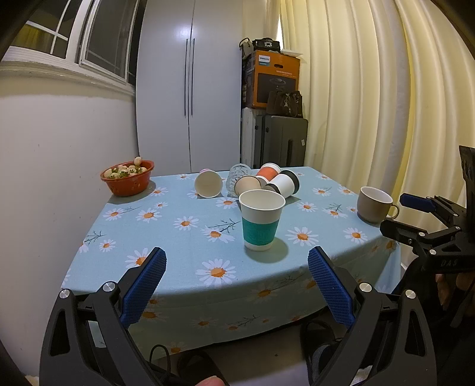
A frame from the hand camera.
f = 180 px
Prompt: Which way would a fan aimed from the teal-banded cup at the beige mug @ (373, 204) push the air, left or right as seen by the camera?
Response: right

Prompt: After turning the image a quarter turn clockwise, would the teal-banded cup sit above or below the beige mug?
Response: above

